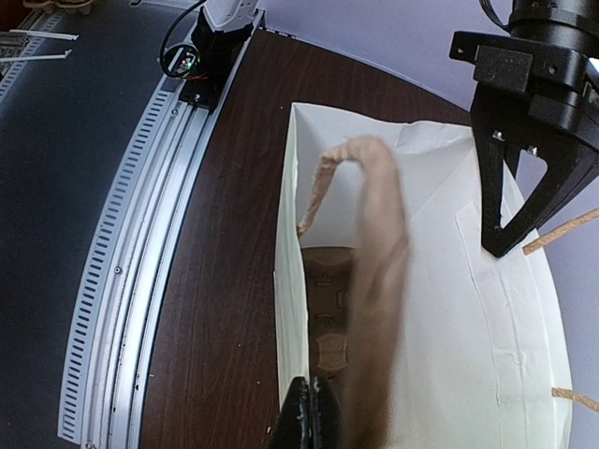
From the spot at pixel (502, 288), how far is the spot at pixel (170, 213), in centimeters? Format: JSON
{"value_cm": 42.6}
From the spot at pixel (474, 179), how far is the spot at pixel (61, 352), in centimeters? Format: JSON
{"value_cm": 52.7}
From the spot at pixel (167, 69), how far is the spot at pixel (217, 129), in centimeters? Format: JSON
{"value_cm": 15.2}
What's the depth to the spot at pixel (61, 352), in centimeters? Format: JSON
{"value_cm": 33.6}
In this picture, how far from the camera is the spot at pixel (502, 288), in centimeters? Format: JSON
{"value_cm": 15.1}
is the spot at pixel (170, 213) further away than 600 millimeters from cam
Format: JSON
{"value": false}
